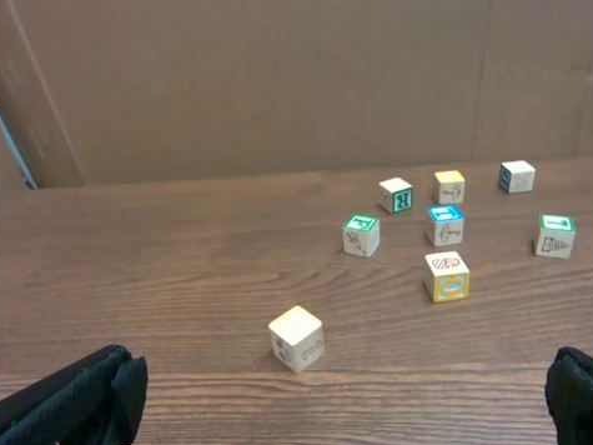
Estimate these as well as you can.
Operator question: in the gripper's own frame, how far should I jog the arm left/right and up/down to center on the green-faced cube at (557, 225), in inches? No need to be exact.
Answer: Shift 8 inches to the right and 4 inches down.
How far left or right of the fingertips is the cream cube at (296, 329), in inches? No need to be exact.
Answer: Left: 1 inch.
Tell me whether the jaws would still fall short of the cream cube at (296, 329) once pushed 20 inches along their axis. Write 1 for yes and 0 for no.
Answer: 0
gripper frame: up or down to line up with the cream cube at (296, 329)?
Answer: In the tool frame, pointing straight at the cream cube at (296, 329) requires the gripper to move down.
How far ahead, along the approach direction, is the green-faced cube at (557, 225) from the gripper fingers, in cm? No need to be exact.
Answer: About 28 centimeters.
